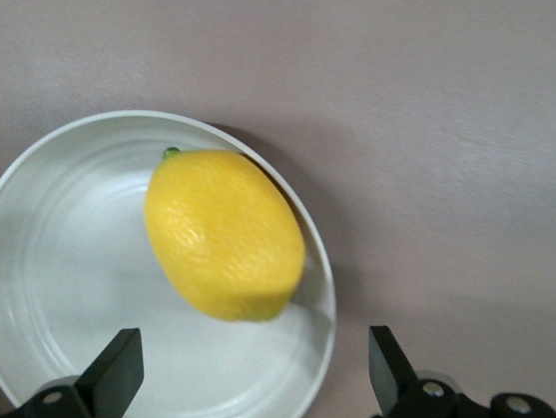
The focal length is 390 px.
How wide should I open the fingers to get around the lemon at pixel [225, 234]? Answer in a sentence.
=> The lemon at pixel [225, 234] is roughly 66 millimeters across.
